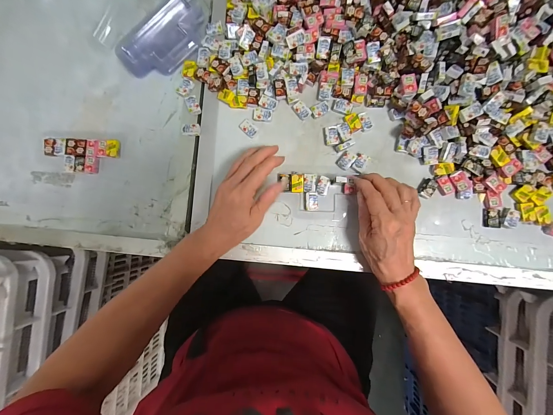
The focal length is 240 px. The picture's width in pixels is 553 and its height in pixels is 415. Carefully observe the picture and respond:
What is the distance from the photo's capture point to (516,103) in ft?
1.043

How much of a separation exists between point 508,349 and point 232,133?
68.3 centimetres

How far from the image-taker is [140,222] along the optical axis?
36.7cm

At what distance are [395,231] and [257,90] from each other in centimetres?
27.4

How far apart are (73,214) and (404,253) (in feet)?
1.562

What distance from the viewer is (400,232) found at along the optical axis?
0.921 feet

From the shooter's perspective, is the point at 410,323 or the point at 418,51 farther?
the point at 418,51

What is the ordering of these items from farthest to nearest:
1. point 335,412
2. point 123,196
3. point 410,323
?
point 123,196, point 410,323, point 335,412

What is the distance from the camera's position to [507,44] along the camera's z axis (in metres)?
0.316

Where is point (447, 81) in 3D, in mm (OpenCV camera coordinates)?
(230, -170, 328)

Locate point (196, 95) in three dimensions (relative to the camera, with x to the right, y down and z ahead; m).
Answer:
(-0.122, -0.171, 0.372)

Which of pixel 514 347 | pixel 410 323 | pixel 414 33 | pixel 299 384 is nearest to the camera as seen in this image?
pixel 299 384

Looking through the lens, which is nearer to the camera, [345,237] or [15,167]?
[345,237]

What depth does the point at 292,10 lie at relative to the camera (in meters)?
0.364

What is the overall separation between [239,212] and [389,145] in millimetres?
237

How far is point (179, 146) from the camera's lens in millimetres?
369

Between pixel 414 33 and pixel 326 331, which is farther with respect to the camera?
pixel 326 331

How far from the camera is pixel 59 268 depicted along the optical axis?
483 mm

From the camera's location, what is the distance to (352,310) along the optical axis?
43.1 centimetres

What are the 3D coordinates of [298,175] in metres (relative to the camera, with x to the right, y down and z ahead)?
(0.032, -0.045, 0.345)

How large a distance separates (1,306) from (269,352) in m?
0.408

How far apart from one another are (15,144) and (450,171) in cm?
66.1

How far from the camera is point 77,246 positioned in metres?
0.374
